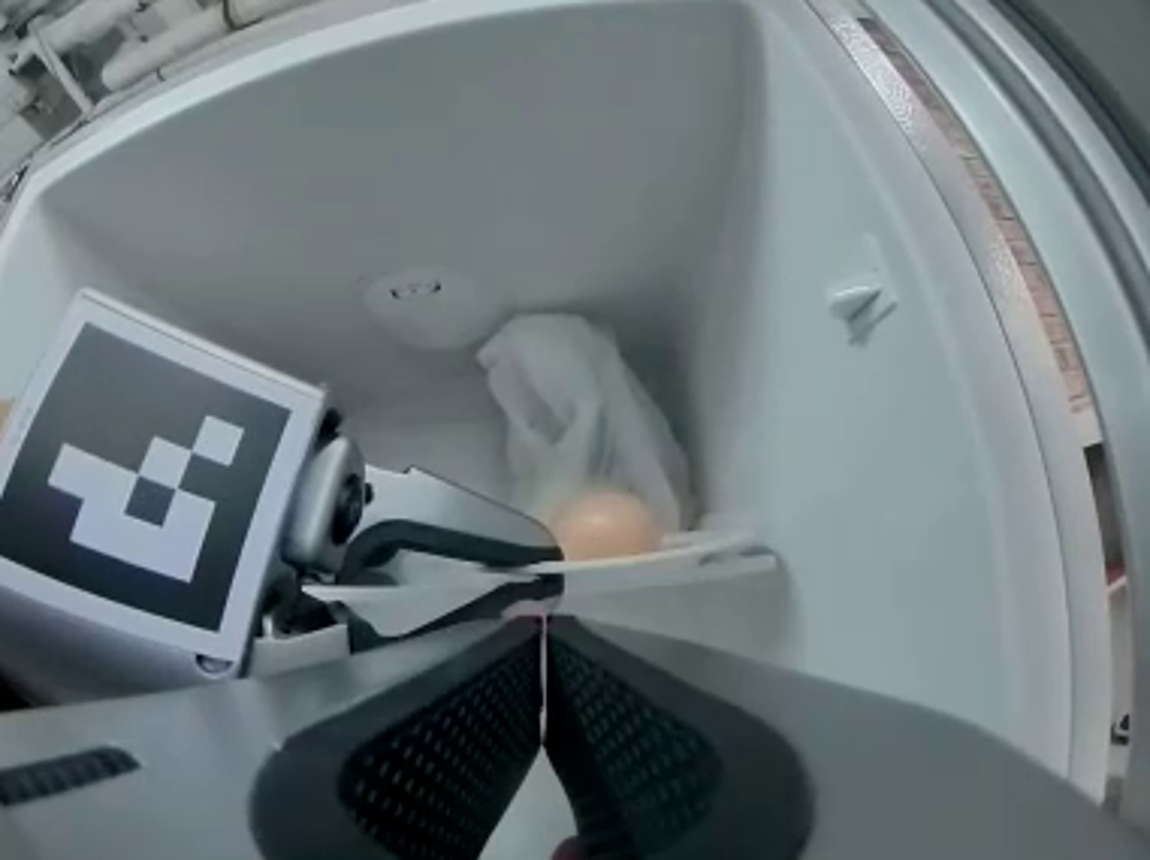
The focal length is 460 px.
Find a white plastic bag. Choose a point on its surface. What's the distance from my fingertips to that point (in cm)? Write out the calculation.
Where the fingertips would meet: at (518, 617), depth ≈ 10.7 cm
White plastic bag: at (587, 423), depth ≈ 34.1 cm
Ahead = object depth - fingertip depth = 34.1 - 10.7 = 23.4 cm
Right of the fingertips ≈ 3.7 cm
Down from the fingertips ≈ -3.7 cm
Total distance = √(ahead² + right² + down²) = √(23.4² + 3.7² + (-3.7)²) = 24.0 cm
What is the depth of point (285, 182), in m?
0.220
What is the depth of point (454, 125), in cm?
20.3
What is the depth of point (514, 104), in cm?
19.5
